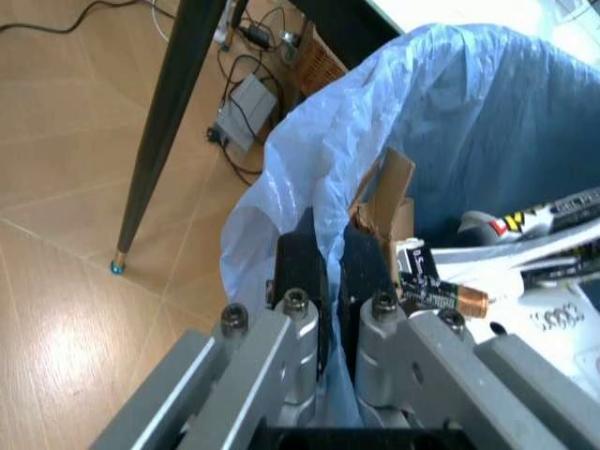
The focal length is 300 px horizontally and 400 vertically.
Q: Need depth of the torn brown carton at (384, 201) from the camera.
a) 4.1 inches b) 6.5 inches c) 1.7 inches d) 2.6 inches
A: b
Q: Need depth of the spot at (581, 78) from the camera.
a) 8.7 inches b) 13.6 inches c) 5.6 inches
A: c
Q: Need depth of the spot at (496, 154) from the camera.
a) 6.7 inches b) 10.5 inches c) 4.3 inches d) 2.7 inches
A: a
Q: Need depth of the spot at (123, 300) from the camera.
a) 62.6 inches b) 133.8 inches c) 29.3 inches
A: c
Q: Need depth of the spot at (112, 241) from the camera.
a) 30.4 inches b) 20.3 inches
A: a
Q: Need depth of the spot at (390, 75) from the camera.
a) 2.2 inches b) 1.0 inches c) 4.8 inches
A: c
